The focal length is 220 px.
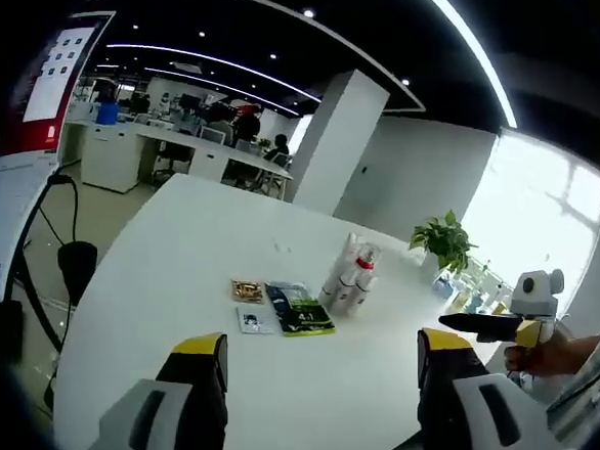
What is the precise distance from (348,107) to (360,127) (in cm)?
34.4

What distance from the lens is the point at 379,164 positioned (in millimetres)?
3420

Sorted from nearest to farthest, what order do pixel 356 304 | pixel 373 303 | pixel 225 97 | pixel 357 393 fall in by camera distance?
pixel 357 393 → pixel 356 304 → pixel 373 303 → pixel 225 97

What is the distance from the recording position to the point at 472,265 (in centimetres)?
181.1

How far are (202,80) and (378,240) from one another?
20.296 ft

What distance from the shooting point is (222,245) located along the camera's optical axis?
1.769ft

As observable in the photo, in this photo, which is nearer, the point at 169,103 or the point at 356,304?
the point at 356,304

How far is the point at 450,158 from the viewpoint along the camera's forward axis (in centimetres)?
231.5

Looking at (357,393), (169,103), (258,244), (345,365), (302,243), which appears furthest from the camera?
(169,103)

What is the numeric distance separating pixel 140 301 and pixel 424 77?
11.012 feet

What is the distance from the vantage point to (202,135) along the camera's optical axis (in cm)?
290.6

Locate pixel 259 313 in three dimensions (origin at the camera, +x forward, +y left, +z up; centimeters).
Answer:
(37.3, 7.7, -16.2)

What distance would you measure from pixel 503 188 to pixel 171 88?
7.145m

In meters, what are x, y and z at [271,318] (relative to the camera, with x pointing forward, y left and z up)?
(0.374, 0.055, -0.173)

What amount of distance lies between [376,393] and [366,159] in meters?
3.906

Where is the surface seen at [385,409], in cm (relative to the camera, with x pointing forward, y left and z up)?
(23.2, -13.0, -29.8)

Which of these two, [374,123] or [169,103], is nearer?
[374,123]

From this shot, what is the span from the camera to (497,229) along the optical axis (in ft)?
5.419

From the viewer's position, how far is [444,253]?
944mm

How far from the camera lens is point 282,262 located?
0.588 metres

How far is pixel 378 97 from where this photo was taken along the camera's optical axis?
8.488ft

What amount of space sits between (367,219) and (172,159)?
3196 mm

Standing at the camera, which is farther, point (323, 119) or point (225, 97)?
point (225, 97)
